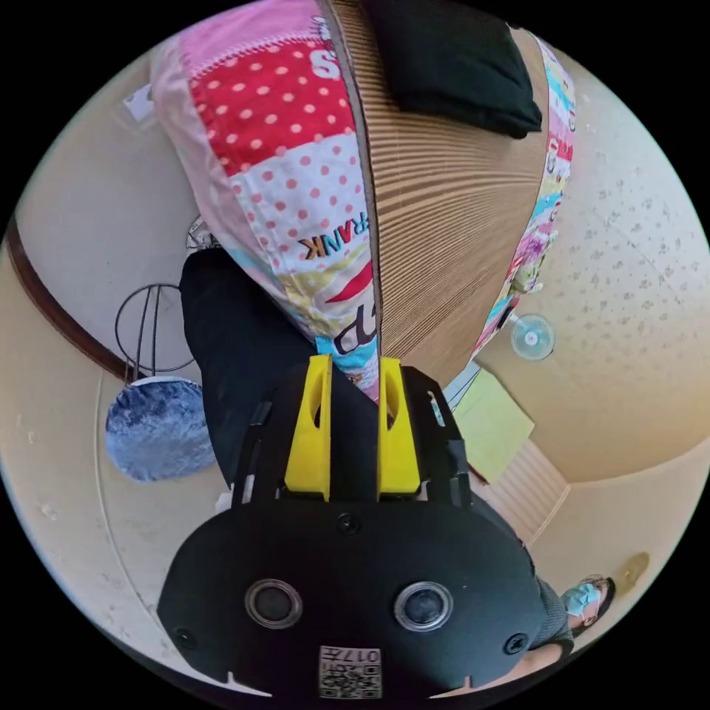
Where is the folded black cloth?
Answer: The folded black cloth is on top of the brown ribbed mat.
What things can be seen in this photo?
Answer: A black gripper with yellow fingers, a bed with a brown ribbed mat and colorful patchwork fabric, a folded black cloth, a stool with a fuzzy blue-gray seat, and a person in a face mask.
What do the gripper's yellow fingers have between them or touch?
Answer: The edge of the brown mat
the depth at the woven mat at (444, 221) (millimeters)?
Answer: 322 millimeters.
